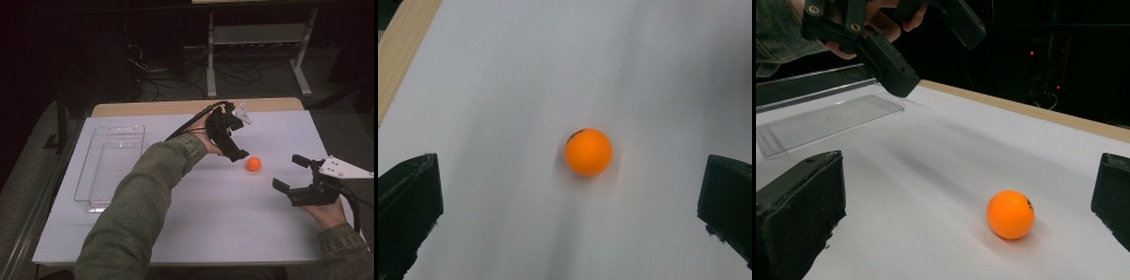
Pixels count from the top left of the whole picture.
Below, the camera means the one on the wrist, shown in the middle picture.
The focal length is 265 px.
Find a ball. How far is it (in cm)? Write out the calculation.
Position in the image: (589, 150)
Opposite edges: (564, 152), (613, 152)
Size in pixels = 613 - 564 = 49 px
Real size ~ 3.9 cm
Distance = focal length * real size / size in pixels = 265 * 3.9 / 49 = 21.1 cm
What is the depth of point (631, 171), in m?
0.23
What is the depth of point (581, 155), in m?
0.21
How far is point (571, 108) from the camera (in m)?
0.27
